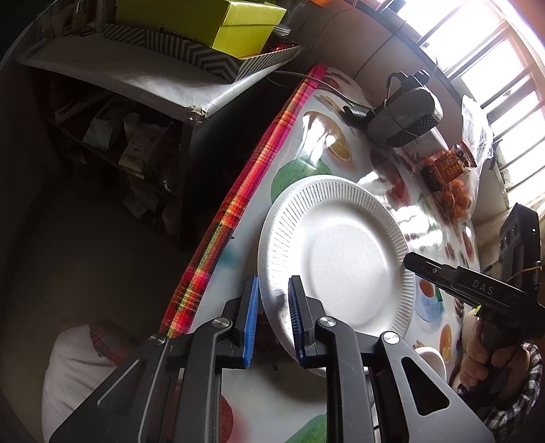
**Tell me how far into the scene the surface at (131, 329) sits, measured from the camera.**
20.2 inches or so.

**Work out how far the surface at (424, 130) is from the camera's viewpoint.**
Around 9.7 inches.

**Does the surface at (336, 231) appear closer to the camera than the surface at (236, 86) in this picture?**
yes

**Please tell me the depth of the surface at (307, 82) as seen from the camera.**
Its depth is about 11.2 inches.

